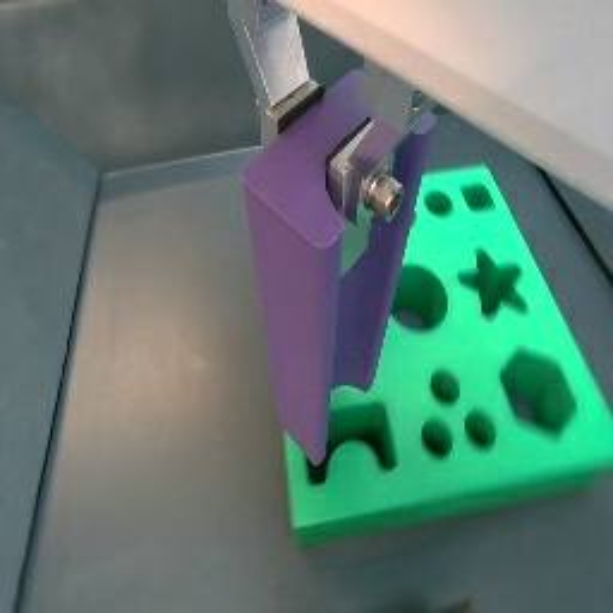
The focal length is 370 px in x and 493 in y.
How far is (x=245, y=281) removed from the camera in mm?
386

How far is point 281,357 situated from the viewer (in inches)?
6.59

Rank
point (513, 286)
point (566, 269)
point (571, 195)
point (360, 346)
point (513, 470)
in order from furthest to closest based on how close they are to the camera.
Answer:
point (571, 195), point (566, 269), point (513, 286), point (513, 470), point (360, 346)

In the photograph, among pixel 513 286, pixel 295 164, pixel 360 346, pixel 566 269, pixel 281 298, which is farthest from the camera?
pixel 566 269

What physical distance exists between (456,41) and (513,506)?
0.295 m

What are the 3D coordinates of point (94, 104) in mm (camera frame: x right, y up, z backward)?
(-237, 175, -428)

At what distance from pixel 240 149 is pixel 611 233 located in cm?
41.7

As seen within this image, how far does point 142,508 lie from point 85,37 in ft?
1.204

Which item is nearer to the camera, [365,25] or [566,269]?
[365,25]

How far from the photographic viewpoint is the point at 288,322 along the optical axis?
14.2cm

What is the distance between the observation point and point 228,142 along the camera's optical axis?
18.66 inches

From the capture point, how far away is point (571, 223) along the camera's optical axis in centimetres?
40.4

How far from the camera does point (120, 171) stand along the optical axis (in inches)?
18.50

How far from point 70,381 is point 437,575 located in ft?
1.087

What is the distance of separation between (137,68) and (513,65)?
1.475ft

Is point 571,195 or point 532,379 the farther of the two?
point 571,195

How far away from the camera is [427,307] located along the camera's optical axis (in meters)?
0.342

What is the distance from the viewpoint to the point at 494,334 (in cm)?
29.2

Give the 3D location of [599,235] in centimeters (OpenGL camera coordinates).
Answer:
(30.8, 5.4, -37.9)

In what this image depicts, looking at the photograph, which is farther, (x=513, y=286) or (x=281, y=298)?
(x=513, y=286)

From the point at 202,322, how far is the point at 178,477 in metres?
0.113

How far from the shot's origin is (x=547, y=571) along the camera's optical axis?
0.860 ft

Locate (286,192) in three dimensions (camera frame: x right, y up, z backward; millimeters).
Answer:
(-4, 25, -111)
